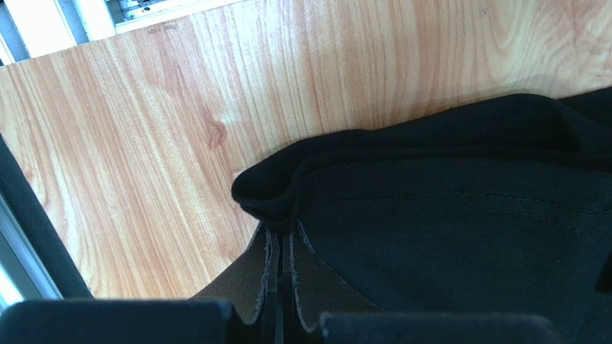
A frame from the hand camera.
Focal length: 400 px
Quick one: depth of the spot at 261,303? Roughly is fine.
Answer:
7 cm
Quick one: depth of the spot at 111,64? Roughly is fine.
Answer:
14 cm
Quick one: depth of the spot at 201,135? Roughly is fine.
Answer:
15 cm
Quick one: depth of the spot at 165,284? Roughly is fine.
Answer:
18 cm
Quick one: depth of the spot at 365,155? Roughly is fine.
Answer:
14 cm
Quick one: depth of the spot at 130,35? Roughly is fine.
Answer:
13 cm
